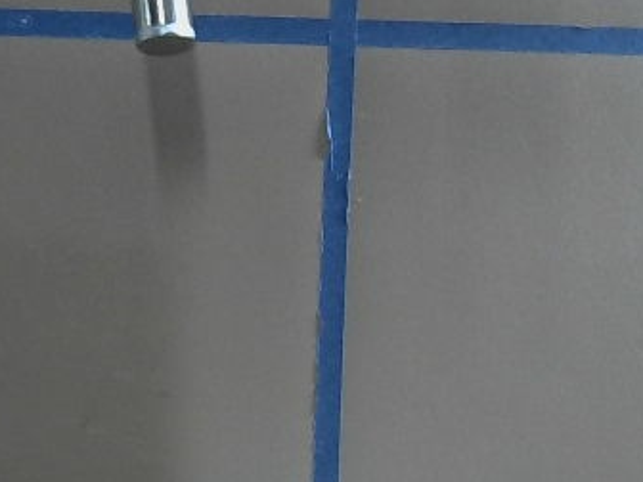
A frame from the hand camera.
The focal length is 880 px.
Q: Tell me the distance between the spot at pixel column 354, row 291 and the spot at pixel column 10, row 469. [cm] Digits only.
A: 14.8
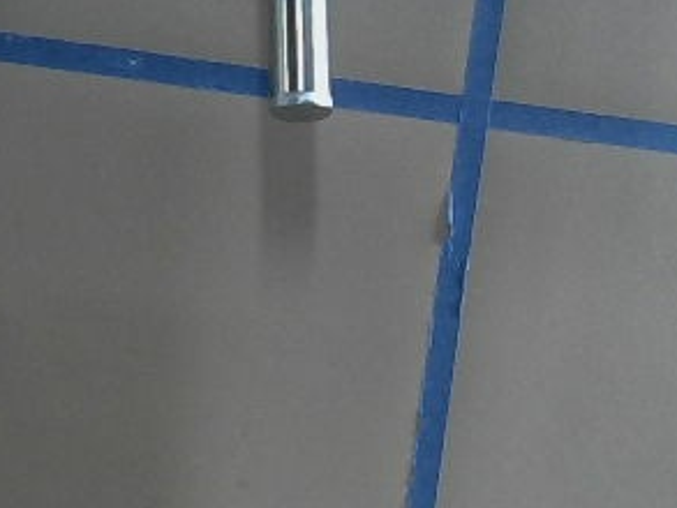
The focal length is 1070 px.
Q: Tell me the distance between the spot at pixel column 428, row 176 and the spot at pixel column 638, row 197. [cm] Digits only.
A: 7.4
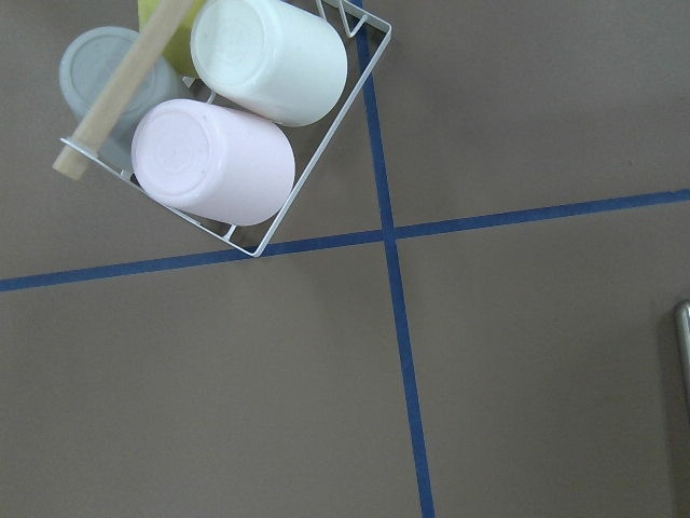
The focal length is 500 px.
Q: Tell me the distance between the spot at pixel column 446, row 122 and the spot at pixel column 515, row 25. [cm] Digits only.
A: 10.5
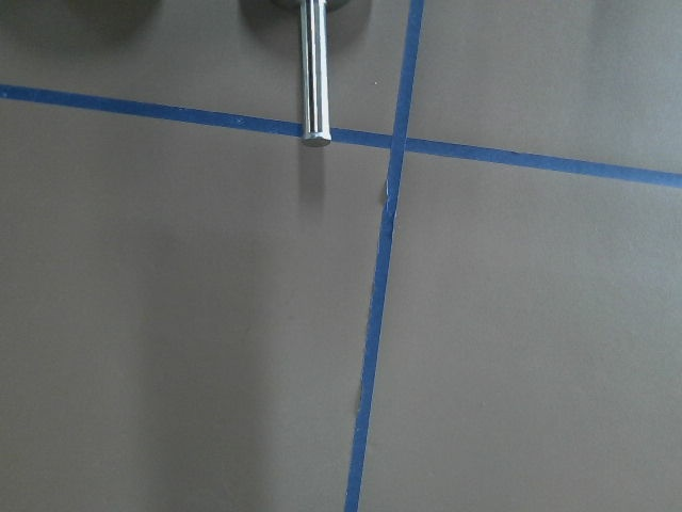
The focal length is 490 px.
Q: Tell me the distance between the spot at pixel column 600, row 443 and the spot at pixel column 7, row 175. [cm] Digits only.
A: 48.4
